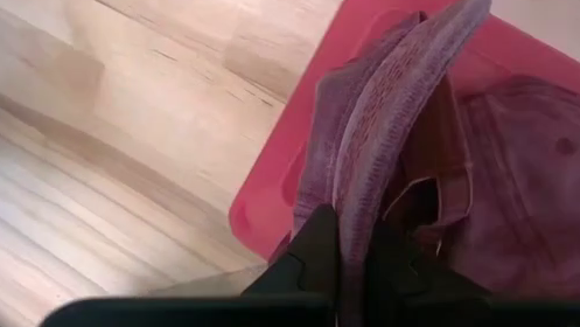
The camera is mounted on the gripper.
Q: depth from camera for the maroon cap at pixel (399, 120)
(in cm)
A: 7.9 centimeters
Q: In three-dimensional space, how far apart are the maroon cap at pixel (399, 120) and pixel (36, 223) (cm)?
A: 43.5 centimeters
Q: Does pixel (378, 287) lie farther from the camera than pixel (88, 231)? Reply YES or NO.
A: NO
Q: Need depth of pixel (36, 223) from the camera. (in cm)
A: 40.1 centimeters
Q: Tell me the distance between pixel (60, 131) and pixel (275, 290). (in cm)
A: 37.9 centimeters
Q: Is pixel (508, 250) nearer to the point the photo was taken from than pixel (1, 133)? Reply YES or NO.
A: YES
